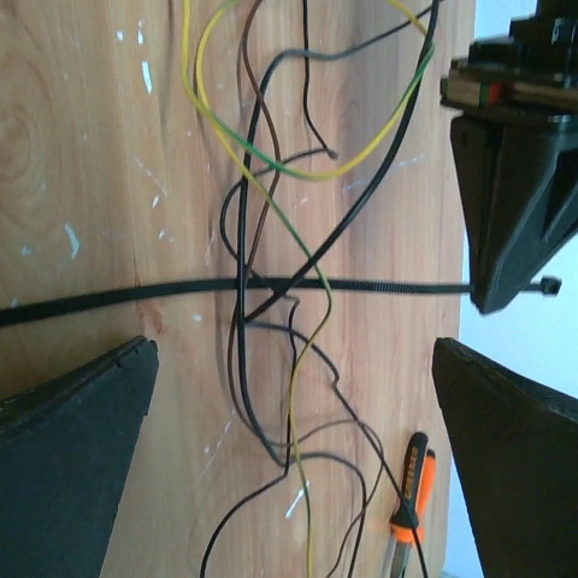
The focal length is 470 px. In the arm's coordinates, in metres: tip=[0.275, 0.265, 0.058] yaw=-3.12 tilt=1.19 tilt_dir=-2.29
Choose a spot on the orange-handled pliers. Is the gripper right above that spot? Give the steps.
Orange-handled pliers: pixel (417, 481)
Spot straight below the gripper: (182, 333)
Gap right in the picture ≈ 0.280 m
Gap up in the picture ≈ -0.187 m
Picture right, in the arm's axes = (cos(yaw), sin(yaw)) = (cos(-3.12), sin(-3.12)) = (-1.000, -0.022)
Picture up, in the arm's axes = (-sin(yaw), cos(yaw)) = (0.022, -1.000)
Move = gap right · picture right + gap up · picture up = 0.280 · (-1.000, -0.022) + (-0.187) · (0.022, -1.000) = (-0.284, 0.181) m
Target = tip + move = (0.275, 0.265) + (-0.284, 0.181) = (-0.009, 0.446) m
Length of the move = √((-0.284)² + 0.181²) = 0.337 m
Lined up (within 0.02 m)? 0.337 ≥ 0.02, so no
